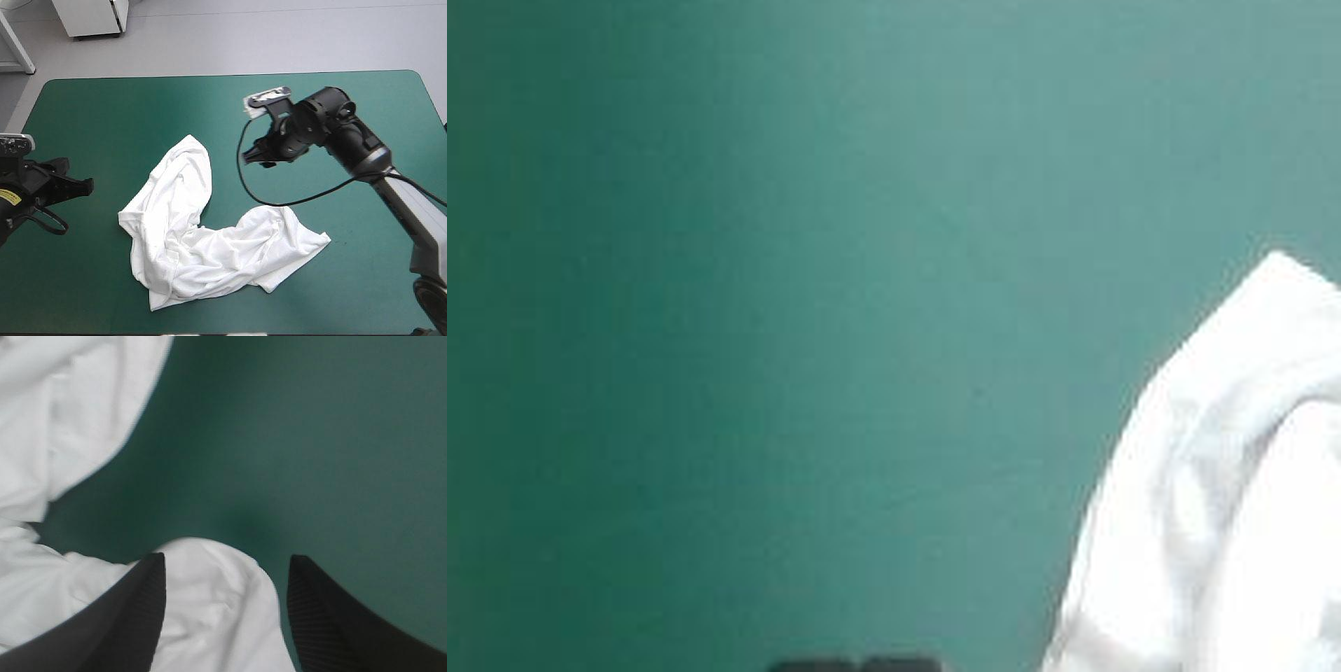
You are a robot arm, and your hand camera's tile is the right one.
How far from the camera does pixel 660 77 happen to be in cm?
56.7

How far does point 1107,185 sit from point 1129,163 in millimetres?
14

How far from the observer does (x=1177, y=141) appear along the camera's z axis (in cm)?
54.8

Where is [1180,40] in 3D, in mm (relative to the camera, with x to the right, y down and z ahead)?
(105, -109, 582)

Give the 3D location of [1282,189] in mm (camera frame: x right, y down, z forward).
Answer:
(131, -50, 534)

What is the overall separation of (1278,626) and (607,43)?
12.73 inches

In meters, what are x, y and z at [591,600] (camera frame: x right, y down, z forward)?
(-0.084, 0.074, 0.431)

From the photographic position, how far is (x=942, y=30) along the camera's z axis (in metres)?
0.584

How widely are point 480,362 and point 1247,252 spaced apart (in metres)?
0.248

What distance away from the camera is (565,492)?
454 millimetres

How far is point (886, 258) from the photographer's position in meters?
0.512

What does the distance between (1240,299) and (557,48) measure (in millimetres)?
264

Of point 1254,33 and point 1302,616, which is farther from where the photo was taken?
point 1254,33

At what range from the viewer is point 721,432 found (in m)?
0.467

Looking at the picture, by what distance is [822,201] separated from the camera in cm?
52.9

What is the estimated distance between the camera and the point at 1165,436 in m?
0.459

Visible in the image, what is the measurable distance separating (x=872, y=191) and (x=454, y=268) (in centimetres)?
14.0

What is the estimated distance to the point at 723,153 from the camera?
1.779 ft
